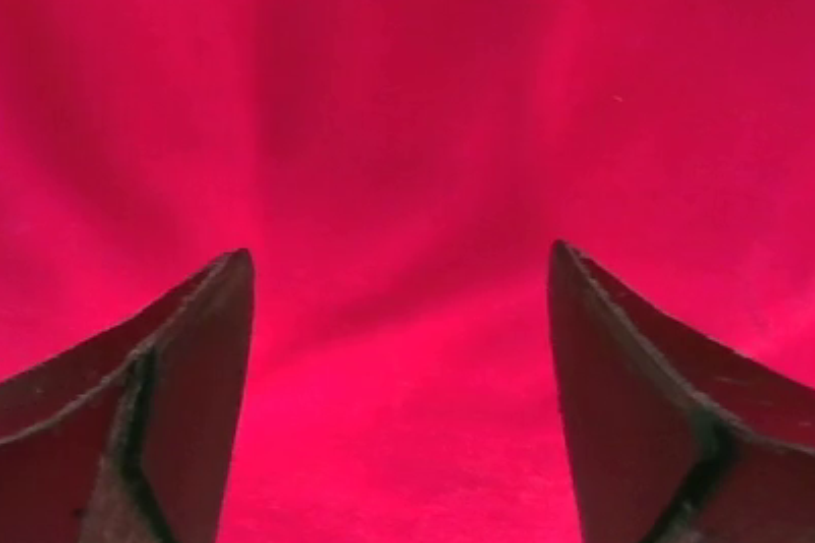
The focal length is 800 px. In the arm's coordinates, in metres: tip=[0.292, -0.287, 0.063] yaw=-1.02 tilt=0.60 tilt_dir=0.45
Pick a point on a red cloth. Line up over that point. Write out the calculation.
Red cloth: at (387, 3)
Going straight down, the gripper lands at: (391, 231)
Error right in the image ≈ 0.000 m
Error up in the image ≈ 0.047 m
Image right, in the arm's axes = (cos(yaw), sin(yaw)) = (cos(-1.02), sin(-1.02)) = (0.523, -0.852)
Image up, in the arm's axes = (-sin(yaw), cos(yaw)) = (0.852, 0.523)
Move = error right × image right + error up × image up = 0.000 × (0.523, -0.852) + 0.047 × (0.852, 0.523) = (0.040, 0.025) m
Target = tip + move = (0.292, -0.287) + (0.040, 0.025) = (0.332, -0.262) m
Length of the move = √(0.040² + 0.025²) = 0.047 m
Lined up already (within 0.02 m)? 0.047 ≥ 0.02, so no
